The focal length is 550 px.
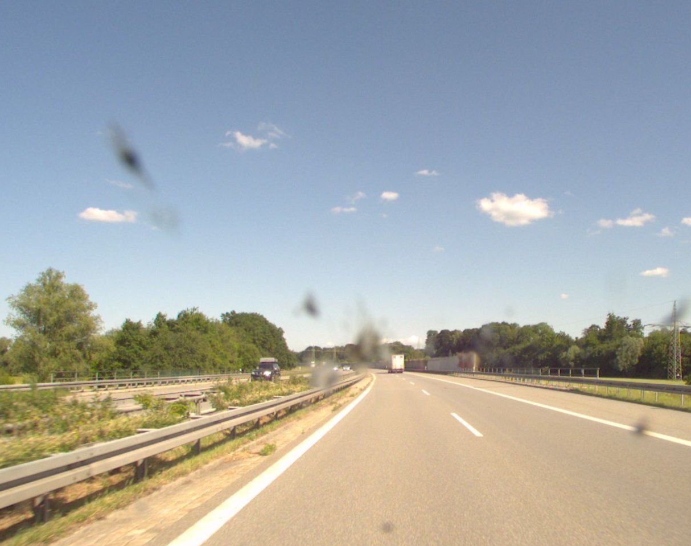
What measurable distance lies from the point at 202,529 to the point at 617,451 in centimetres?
700

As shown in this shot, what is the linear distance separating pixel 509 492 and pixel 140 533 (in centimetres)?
399

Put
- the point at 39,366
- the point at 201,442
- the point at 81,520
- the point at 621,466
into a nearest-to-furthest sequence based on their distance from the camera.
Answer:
1. the point at 81,520
2. the point at 621,466
3. the point at 201,442
4. the point at 39,366

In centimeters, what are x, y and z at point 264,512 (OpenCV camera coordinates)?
(-85, 252, 568)

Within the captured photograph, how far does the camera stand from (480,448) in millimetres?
9503

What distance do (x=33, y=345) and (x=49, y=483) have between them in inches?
2804

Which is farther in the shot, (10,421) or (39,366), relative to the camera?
(39,366)

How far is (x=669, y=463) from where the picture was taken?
7.52 metres

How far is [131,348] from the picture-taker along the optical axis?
75.5 meters

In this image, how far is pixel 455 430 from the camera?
40.9 feet

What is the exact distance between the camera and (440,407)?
19.7 meters

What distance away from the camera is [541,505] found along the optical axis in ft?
17.7

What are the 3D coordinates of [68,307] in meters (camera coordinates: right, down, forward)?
(-32.99, 4.47, 69.85)

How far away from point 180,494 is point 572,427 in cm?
928

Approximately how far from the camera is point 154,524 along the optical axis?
5.51 m

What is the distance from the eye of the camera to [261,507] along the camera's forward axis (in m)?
5.89

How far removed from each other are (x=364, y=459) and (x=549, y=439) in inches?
160

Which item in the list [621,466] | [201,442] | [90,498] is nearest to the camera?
[90,498]

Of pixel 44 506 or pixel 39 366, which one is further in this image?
pixel 39 366

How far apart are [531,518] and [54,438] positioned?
4.95 meters

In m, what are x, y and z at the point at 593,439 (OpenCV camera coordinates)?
(4.98, 3.26, 10.29)

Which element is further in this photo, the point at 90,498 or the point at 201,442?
the point at 201,442

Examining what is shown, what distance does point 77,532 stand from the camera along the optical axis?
17.1 feet
